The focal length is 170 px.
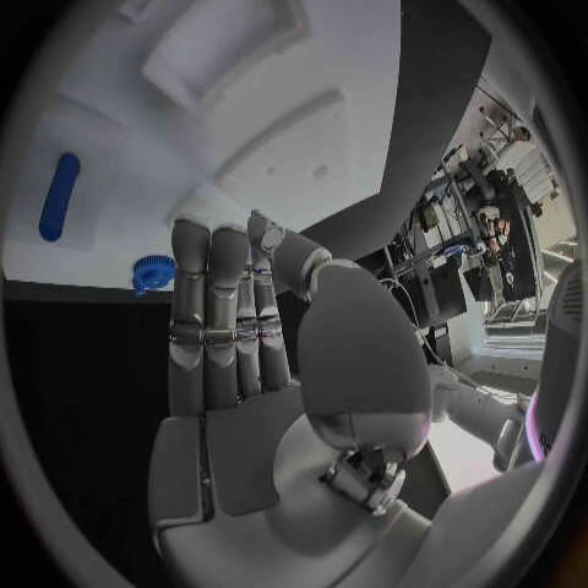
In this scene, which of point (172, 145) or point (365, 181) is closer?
point (172, 145)

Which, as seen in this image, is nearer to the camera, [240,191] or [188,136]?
[188,136]

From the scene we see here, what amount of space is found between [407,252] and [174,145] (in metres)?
1.897

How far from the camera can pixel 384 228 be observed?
0.382m

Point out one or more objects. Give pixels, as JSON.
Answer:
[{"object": "blue pin", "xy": [58, 196]}, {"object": "board", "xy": [147, 184]}]

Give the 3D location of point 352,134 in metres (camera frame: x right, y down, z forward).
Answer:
(0.056, -0.115, 0.116)

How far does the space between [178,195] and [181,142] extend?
0.045 metres

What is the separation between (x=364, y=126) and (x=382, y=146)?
4.1 cm

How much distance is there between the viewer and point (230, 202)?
151 mm

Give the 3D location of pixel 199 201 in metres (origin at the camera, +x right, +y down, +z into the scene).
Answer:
(-0.085, -0.069, 0.132)

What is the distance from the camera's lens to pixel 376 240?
466 mm

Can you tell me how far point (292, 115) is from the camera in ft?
0.297

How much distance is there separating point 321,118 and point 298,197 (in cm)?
8.8

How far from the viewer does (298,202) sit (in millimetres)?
191

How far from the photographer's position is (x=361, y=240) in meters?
0.429

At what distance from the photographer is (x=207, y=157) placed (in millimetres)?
99

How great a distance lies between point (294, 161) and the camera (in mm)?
129

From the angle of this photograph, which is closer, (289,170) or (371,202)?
(289,170)
